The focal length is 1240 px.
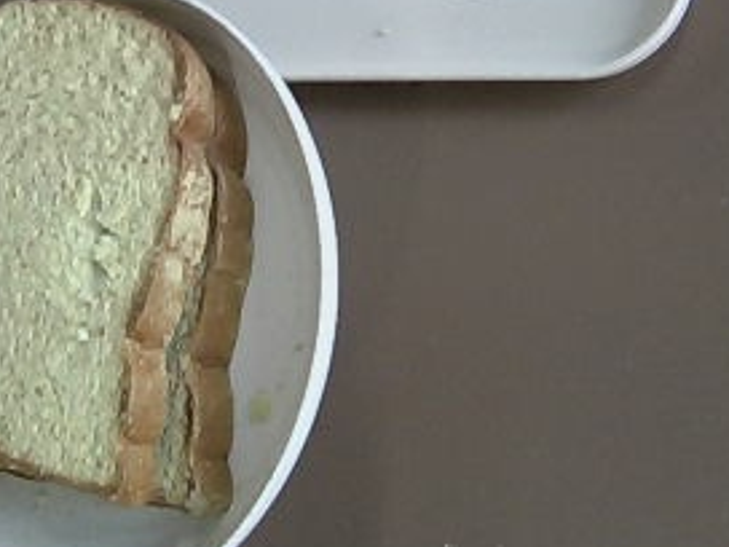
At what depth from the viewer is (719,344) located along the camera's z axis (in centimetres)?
39.3

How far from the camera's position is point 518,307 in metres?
0.428

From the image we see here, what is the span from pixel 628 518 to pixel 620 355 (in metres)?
0.050

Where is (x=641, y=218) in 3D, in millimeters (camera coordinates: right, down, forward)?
(89, -18, 409)

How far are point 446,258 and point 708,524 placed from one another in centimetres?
12.1

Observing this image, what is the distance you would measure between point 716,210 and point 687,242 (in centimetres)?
1.3

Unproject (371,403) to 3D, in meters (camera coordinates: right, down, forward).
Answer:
(0.002, 0.046, 0.454)

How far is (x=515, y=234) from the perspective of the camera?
0.431 m

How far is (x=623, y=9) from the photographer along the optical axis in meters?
0.416

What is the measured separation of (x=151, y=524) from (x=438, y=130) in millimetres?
171

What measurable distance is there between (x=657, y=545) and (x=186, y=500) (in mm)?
144

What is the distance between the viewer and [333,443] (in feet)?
1.511

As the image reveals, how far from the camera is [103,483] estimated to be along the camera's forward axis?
0.360 m

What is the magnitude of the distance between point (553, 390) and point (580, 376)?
0.010 metres

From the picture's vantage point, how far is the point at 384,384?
45.2cm

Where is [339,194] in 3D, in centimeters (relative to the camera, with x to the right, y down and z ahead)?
(-1.0, -3.0, 47.1)

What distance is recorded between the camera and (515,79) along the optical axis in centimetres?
42.4

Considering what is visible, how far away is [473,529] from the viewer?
0.429 metres
